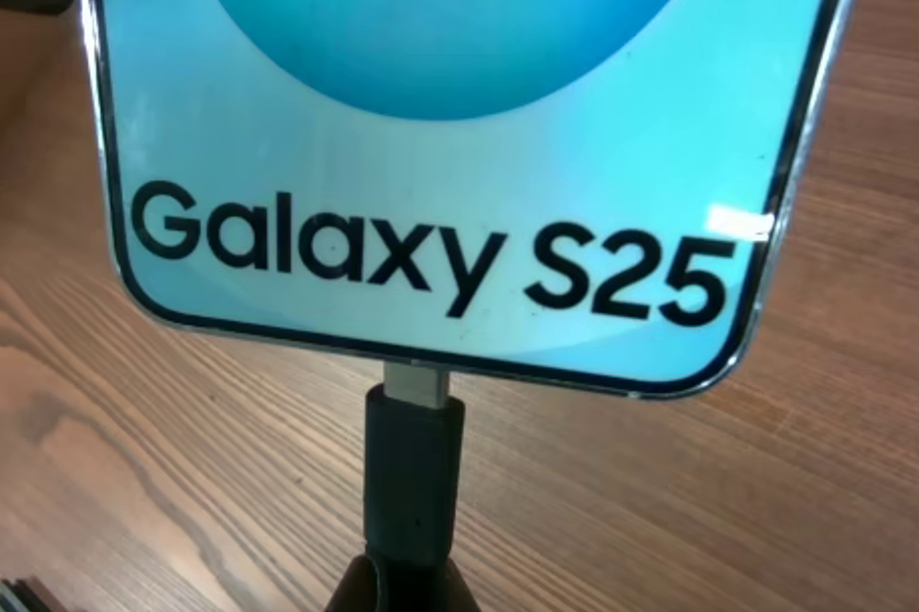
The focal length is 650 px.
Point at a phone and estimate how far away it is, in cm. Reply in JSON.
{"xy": [444, 177], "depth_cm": 6.2}
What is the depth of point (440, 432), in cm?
8.4
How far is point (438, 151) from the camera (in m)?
0.061
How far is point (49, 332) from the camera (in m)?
0.592
